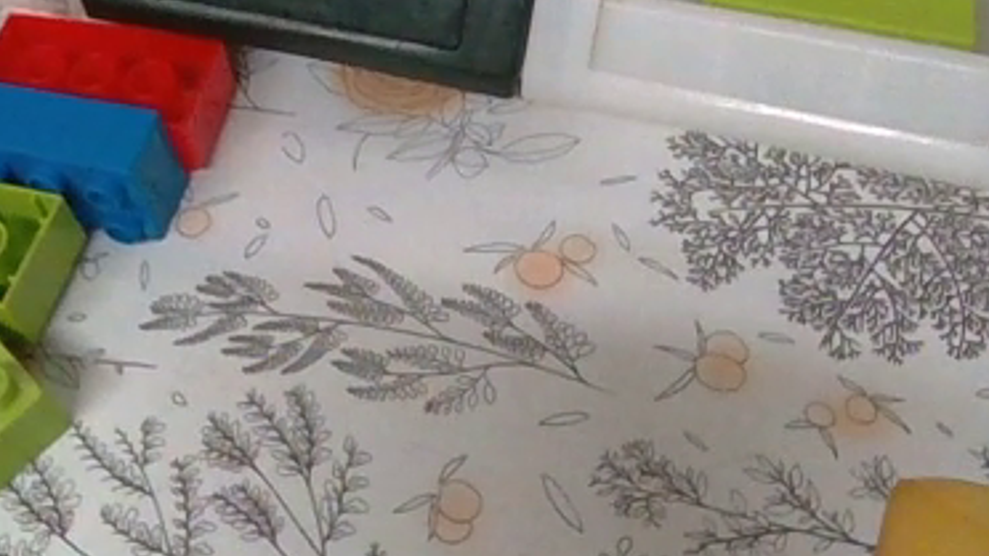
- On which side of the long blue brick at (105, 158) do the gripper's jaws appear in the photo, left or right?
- right
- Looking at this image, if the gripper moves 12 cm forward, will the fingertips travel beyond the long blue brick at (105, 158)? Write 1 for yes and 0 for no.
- 0
